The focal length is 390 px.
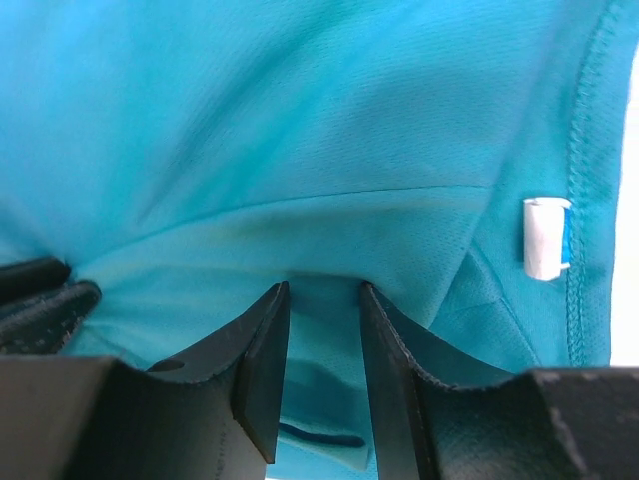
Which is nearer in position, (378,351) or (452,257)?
(378,351)

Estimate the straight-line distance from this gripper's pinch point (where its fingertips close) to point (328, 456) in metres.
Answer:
0.072

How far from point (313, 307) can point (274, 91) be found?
76mm

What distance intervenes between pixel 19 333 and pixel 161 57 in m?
0.107

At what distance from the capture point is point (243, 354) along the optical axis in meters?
0.081

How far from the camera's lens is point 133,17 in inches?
4.94

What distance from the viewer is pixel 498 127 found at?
0.115 meters

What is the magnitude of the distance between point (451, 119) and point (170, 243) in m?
0.108

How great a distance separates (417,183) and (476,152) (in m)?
0.019

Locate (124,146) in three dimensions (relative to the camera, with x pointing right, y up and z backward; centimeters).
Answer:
(-7.3, 3.6, -14.1)

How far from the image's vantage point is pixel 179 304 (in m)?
0.160

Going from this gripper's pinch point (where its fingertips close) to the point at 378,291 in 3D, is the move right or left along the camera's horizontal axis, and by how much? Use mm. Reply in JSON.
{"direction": "right", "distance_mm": 19}

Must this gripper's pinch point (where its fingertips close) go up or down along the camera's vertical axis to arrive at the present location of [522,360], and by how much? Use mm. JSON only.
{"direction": "down", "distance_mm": 22}

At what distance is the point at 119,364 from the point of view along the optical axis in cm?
3.6

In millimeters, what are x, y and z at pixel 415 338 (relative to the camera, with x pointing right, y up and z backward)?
(21, -22, -92)

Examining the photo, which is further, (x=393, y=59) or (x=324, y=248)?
(x=324, y=248)

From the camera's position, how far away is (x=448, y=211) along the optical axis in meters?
0.124

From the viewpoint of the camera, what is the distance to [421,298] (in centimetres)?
13.4

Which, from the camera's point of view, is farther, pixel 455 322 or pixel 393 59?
pixel 455 322

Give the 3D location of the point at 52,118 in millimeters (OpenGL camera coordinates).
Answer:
(-101, 47, -143)

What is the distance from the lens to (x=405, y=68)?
11.2 cm

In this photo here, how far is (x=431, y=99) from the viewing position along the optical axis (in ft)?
0.375

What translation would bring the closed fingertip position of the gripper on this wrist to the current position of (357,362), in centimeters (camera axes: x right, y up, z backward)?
(1.3, -2.6, 0.0)

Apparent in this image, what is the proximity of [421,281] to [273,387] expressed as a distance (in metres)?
0.060
